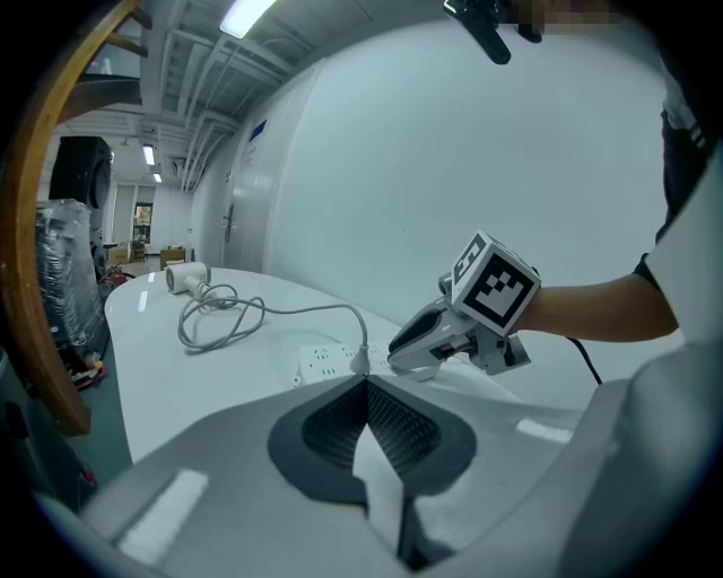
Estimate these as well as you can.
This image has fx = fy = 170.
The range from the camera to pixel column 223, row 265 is 1.347 m.
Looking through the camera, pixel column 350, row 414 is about 0.085 m away.
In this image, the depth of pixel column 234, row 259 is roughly 1.143 m.
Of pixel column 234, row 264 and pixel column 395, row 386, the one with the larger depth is pixel column 234, row 264.
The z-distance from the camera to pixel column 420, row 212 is 0.405 m.
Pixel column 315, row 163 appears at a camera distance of 0.588 m.
